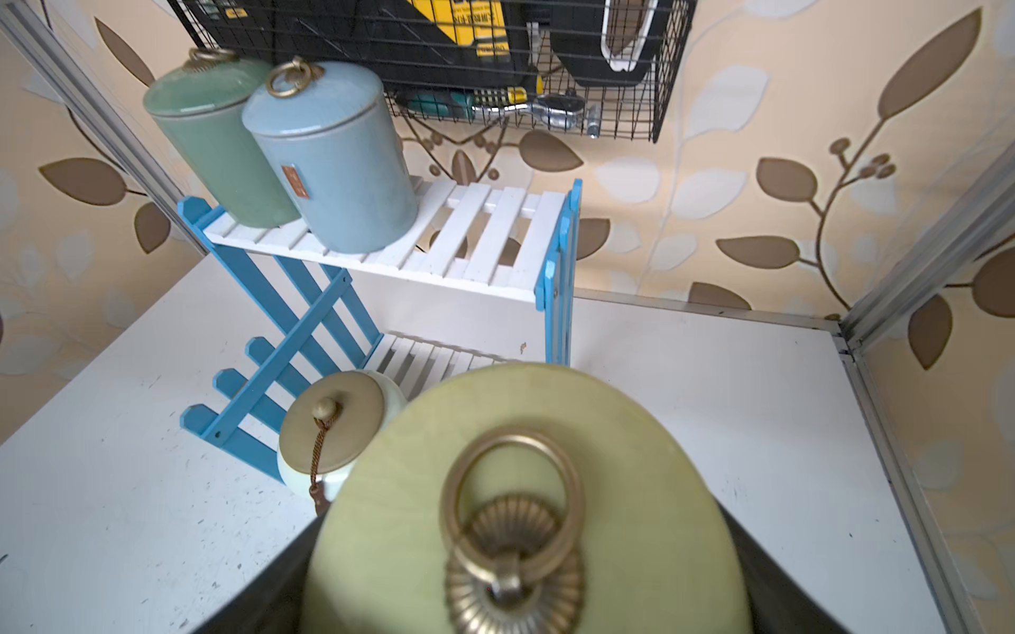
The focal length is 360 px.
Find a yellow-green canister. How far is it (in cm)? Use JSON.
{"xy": [195, 102], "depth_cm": 21.4}
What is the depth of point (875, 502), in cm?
38.3
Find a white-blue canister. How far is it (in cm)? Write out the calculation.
Position in the image: (319, 122)
Opposite edges: (284, 186), (391, 119)
Apparent span = √((391 - 284)² + (186 - 119)²) = 126 px
Actual span ≈ 7.3 cm
Depth = focal length × actual span / apparent span = 360 × 7.3 / 126 = 20.9 cm
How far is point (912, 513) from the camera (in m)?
0.39
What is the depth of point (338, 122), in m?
0.19
